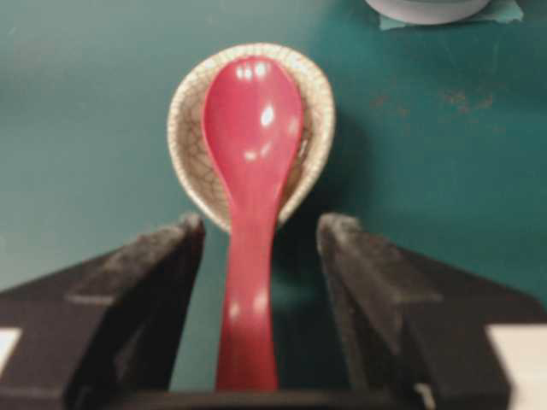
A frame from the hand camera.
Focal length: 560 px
[request] Tell me the distance between the camera and the surface at 253,102. Measure in millimeters. Leave out the unit.
[reply] 224
[request] Tell which is farther away: the surface at 368,299 or the surface at 307,292.
[reply] surface at 307,292
[request] distance camera the surface at 488,153
Measure in millimeters. Leave out the unit.
[reply] 222
[request] Please determine how far apart the surface at 223,284 and the surface at 285,137 are. Measure in millimeters. Leave out the unit.
[reply] 60
